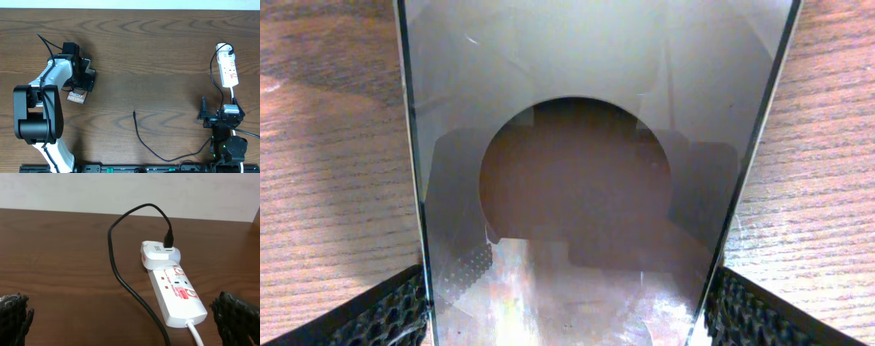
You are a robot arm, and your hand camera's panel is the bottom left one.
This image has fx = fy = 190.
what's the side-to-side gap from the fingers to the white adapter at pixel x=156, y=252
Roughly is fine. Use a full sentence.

Relative to the jaws, the side-to-side position of the white adapter at pixel x=156, y=252 is 7 centimetres to the right.

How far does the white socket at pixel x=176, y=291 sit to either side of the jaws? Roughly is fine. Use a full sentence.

The lateral offset of the white socket at pixel x=176, y=291 from the gripper fingertips is 10 centimetres to the right.

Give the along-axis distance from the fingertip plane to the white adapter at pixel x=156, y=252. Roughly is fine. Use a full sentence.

The along-axis distance from the fingertips to the white adapter at pixel x=156, y=252 works out to 23 centimetres.

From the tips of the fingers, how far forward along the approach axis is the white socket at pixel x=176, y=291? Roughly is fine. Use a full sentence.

The forward offset of the white socket at pixel x=176, y=291 from the gripper's fingertips along the tool axis is 17 centimetres.

